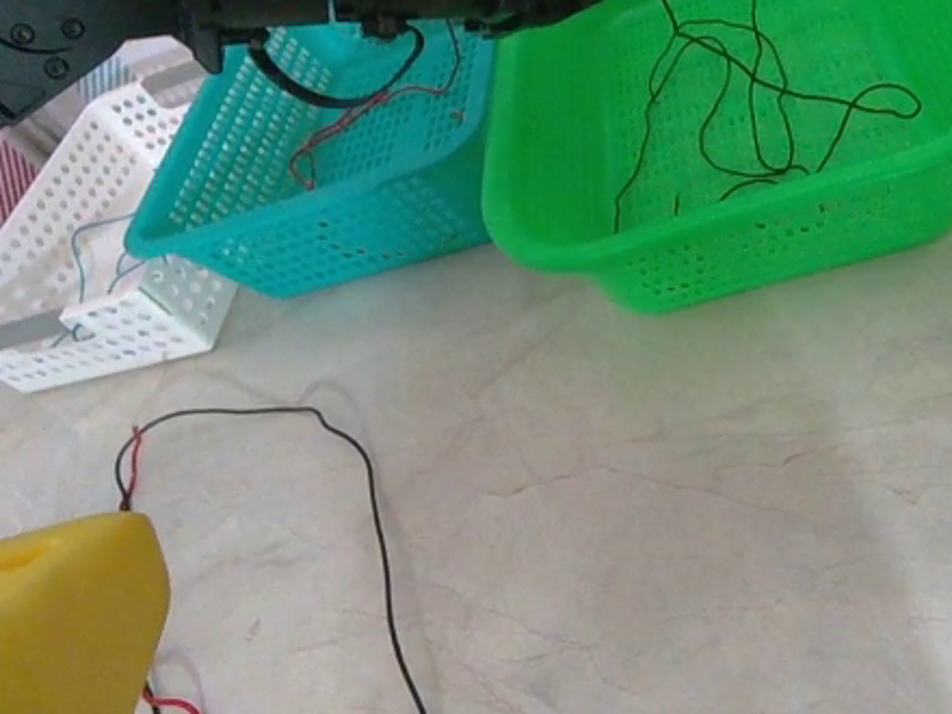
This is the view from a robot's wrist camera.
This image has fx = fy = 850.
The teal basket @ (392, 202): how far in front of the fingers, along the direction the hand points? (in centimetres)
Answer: about 38.9 centimetres
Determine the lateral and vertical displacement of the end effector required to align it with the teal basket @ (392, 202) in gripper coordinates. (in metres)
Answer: left by 0.109 metres, down by 0.133 metres
